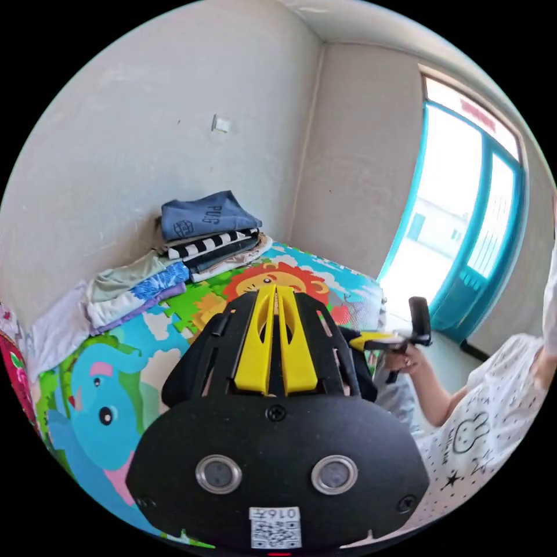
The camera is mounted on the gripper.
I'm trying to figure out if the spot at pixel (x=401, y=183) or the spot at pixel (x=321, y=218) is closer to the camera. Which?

The spot at pixel (x=401, y=183)

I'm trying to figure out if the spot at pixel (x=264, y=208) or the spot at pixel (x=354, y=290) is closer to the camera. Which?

The spot at pixel (x=354, y=290)

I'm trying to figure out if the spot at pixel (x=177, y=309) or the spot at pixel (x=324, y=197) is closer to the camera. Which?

The spot at pixel (x=177, y=309)

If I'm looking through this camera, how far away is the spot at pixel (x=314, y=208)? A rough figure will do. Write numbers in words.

One hundred fifty-four centimetres

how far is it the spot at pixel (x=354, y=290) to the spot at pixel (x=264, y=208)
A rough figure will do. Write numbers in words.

Ninety-nine centimetres

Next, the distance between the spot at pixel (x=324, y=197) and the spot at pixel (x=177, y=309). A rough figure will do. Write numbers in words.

One hundred fifty-five centimetres

